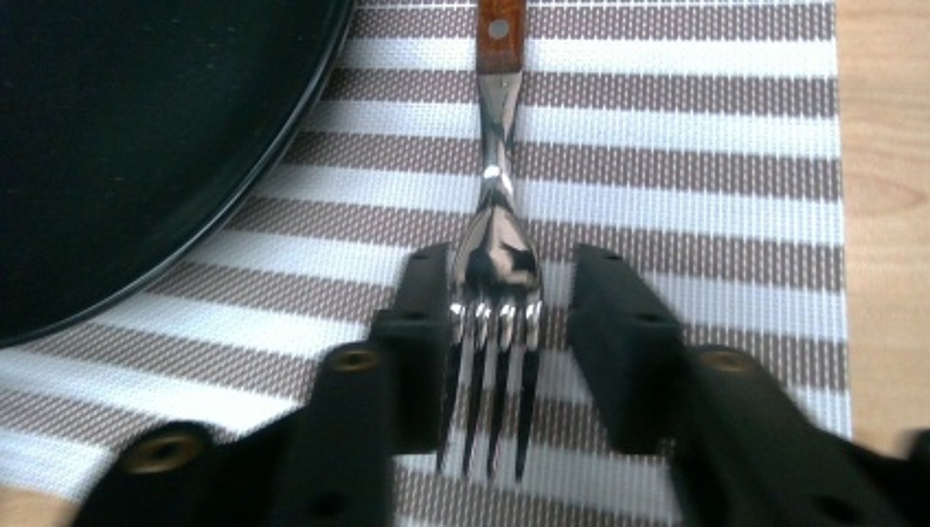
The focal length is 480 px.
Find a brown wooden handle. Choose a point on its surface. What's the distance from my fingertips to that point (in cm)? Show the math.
Where the fingertips would meet: pixel (502, 291), depth ~ 11.2 cm
Brown wooden handle: pixel (505, 31), depth ~ 12.7 cm
Ahead = object depth - fingertip depth = 12.7 - 11.2 = 1.5 cm
Right of the fingertips ~ 0.2 cm
Down from the fingertips ~ -6.8 cm
Straight-line distance = sqrt(ahead**2 + right**2 + down**2) = sqrt(1.5**2 + 0.2**2 + (-6.8)**2) = 7.0 cm
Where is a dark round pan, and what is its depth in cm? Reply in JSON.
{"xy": [159, 93], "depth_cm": 15.3}
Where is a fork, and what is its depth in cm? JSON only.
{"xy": [494, 308], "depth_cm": 9.8}
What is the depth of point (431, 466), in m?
0.12
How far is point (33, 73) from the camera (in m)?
0.17
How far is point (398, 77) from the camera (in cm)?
14.7
